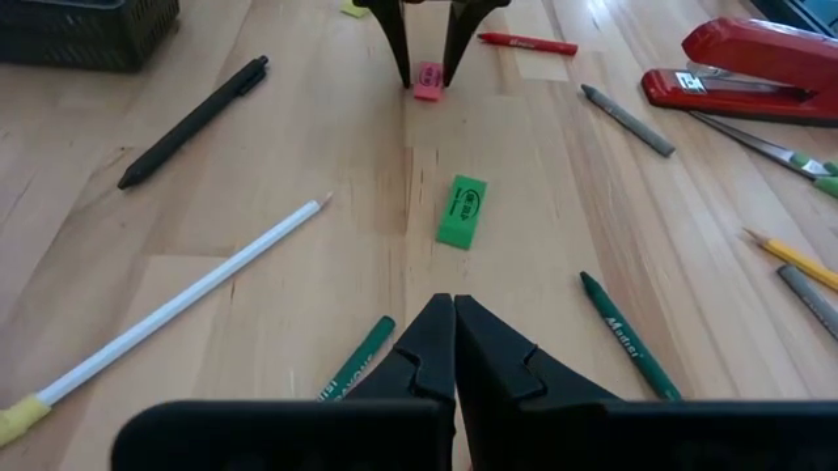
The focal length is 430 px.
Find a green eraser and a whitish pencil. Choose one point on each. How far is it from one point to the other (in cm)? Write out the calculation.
Green eraser: pixel (461, 216), depth ≈ 24.5 cm
Whitish pencil: pixel (71, 380), depth ≈ 17.5 cm
Offset across the image ≈ 18.4 cm
Depth offset = 24.5 - 17.5 = 7.0 cm
Total distance = √(offset across the image² + depth offset²) = √(18.4² + 7.0²) = 19.7 cm
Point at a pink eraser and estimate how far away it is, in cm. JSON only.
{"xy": [428, 85], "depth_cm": 32.1}
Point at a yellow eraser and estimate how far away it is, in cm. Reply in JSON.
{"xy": [21, 416], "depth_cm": 16.9}
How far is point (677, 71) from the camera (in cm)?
34.6
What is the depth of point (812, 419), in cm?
3.5
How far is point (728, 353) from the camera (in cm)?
21.6
